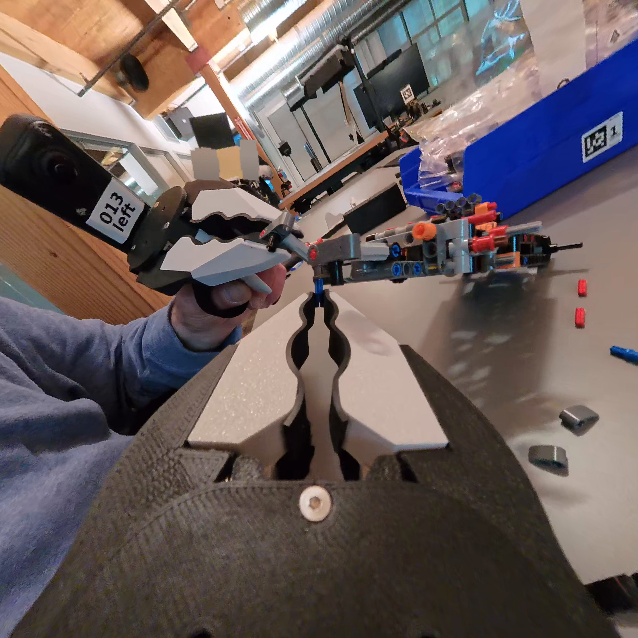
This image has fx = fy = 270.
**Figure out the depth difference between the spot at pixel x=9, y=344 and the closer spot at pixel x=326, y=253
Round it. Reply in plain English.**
Depth-wise, the spot at pixel x=9, y=344 exceeds the spot at pixel x=326, y=253 by 15 centimeters.

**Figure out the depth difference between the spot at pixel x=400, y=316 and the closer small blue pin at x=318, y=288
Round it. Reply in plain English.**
Depth-wise, the spot at pixel x=400, y=316 exceeds the small blue pin at x=318, y=288 by 16 centimeters.

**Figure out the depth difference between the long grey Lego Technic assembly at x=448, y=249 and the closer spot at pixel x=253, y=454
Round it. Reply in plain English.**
Depth-wise, the long grey Lego Technic assembly at x=448, y=249 exceeds the spot at pixel x=253, y=454 by 6 centimeters.

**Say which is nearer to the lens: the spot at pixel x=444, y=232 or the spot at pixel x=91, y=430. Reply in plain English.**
The spot at pixel x=444, y=232 and the spot at pixel x=91, y=430 differ in depth, and the closer of them is the spot at pixel x=444, y=232.

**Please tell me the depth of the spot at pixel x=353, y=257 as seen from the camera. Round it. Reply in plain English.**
The depth of the spot at pixel x=353, y=257 is 11 centimeters.

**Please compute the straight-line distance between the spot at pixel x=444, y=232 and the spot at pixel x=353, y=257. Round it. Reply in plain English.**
distance from the spot at pixel x=444, y=232 to the spot at pixel x=353, y=257 is roughly 5 centimeters

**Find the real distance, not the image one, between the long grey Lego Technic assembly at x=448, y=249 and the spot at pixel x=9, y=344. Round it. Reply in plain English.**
Measured point to point, the long grey Lego Technic assembly at x=448, y=249 and the spot at pixel x=9, y=344 are 40 centimeters apart.

